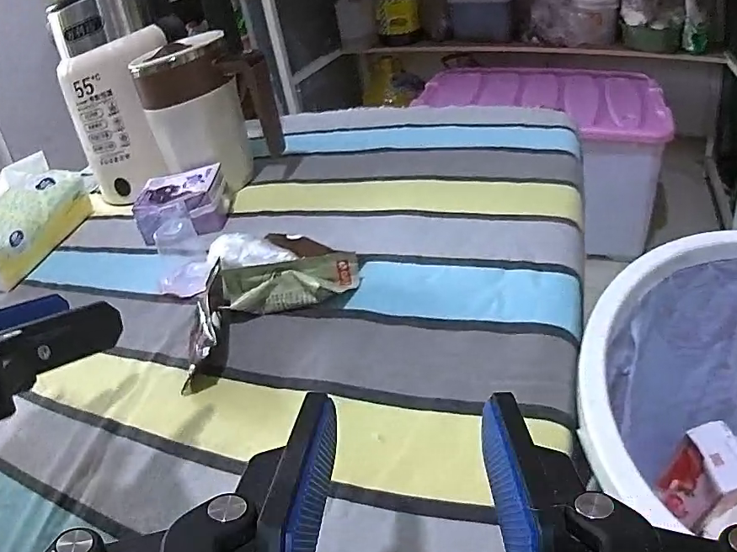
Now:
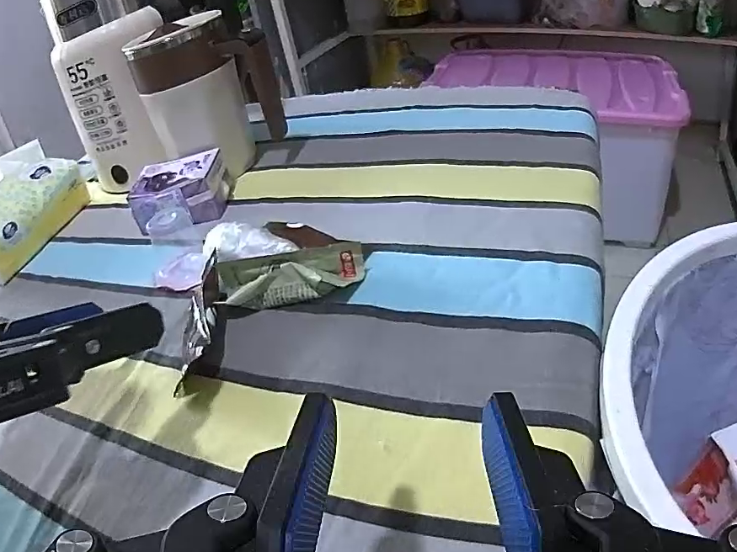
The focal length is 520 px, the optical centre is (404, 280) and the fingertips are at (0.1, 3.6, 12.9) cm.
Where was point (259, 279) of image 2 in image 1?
[261, 286]
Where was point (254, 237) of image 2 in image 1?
[256, 247]
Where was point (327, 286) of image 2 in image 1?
[325, 292]
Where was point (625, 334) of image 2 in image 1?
[600, 335]
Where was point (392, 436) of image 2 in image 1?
[386, 427]
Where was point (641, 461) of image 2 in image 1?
[616, 453]
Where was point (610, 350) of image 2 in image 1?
[586, 349]
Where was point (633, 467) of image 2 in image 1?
[609, 457]
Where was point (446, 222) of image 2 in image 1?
[436, 234]
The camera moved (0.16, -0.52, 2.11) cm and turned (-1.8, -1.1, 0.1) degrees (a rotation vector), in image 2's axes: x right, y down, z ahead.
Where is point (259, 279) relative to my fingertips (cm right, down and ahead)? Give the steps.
Match in image 1: (261, 286)
Lens distortion: small
Corrected for the turn = (261, 286) rotated by (1.8, 1.1, -0.1) degrees = (272, 270)
Parallax in x = 272 - 259 = 13 px
Pixels from centre = 272 - 404 = -132 px
Depth = (focal length * move right - pixels from centre * move ahead) / parallax = (520 * 0.16 - (-132) * 2.11) / 13 = (83.2 - (-278.52)) / 13 = 361.72 / 13 = 27.8 cm
Right of the camera ≈ -8.0 cm
Down from the camera ≈ 0.0 cm
From the fingertips = (right, down, depth) - fingertips = (-8.0, 0.0, 27.8) - (0.1, 3.6, 12.9) = (-8.1, -3.6, 14.9) cm
Would the fingertips close on that exact spot? no
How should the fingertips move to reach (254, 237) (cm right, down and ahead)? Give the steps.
Match in image 1: (256, 247)
Lens distortion: too large to triangulate
Depth by eye ≈ 28.8 cm
Right of the camera ≈ -8.6 cm
Down from the camera ≈ -2.4 cm
From the fingertips = (right, down, depth) - fingertips = (-8.6, -2.4, 28.8) - (0.1, 3.6, 12.9) = (-8.7, -6.0, 15.9) cm
Would the fingertips close on that exact spot? no
